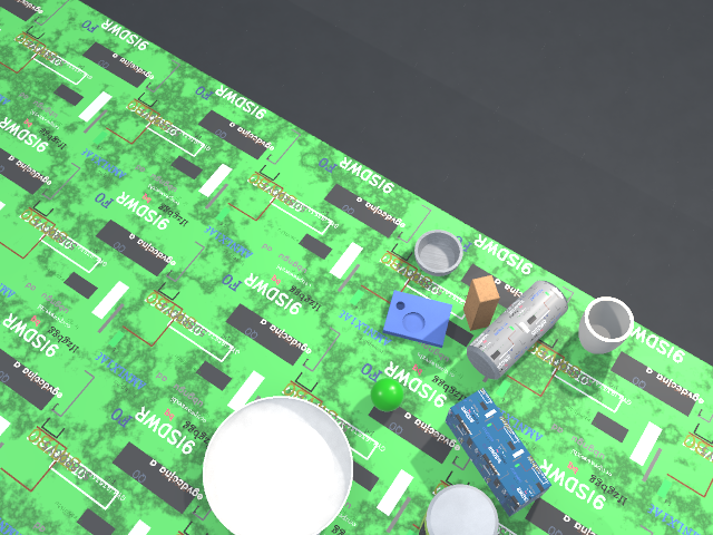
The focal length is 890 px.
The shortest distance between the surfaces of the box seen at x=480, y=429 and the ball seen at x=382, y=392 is 5 centimeters.
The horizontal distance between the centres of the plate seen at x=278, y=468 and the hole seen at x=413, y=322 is 25 centimeters.
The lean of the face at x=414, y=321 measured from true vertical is 89 degrees.
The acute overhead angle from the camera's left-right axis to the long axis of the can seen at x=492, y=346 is 44 degrees.
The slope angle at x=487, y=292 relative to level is 0 degrees.
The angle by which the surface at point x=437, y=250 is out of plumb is 90 degrees.
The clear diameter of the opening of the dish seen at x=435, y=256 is 5 centimeters.
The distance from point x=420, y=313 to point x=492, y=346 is 11 centimeters.
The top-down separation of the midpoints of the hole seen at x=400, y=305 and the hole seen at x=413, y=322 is 3 centimeters.
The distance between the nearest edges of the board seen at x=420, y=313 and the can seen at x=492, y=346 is 3 centimeters.
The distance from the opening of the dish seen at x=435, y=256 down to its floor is 2 centimeters.
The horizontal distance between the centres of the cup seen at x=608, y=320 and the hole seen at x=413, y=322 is 23 centimeters.
